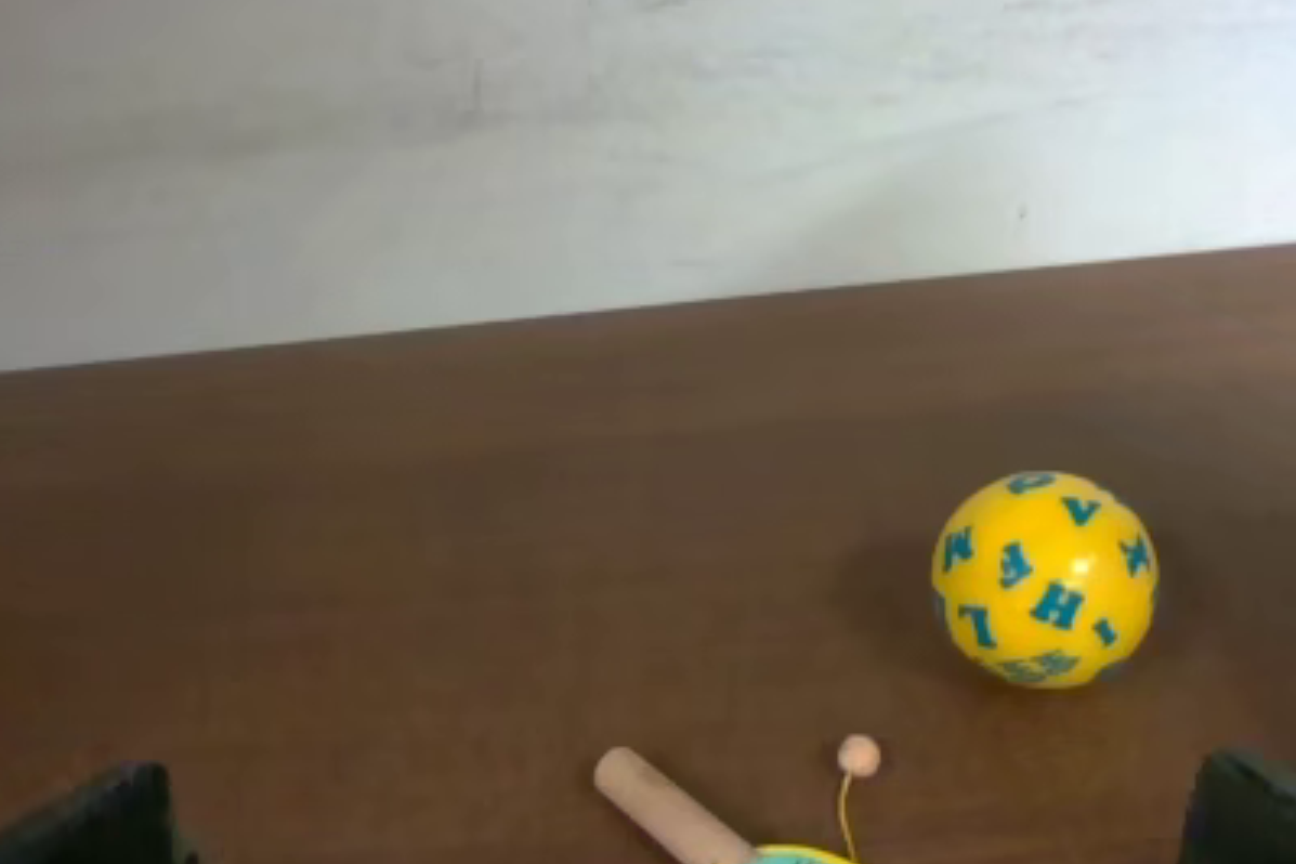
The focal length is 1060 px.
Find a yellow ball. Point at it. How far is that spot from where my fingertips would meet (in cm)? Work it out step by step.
Where the fingertips would meet: pixel (686, 811), depth ≈ 9.5 cm
Yellow ball: pixel (1041, 570), depth ≈ 29.8 cm
Ahead = object depth - fingertip depth = 29.8 - 9.5 = 20.3 cm
Right of the fingertips ≈ 9.8 cm
Down from the fingertips ≈ 0.4 cm
Straight-line distance = √(ahead² + right² + down²) = √(20.3² + 9.8² + 0.4²) = 22.5 cm
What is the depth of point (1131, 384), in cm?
48.5
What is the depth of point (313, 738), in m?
0.35
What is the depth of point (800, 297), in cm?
61.0
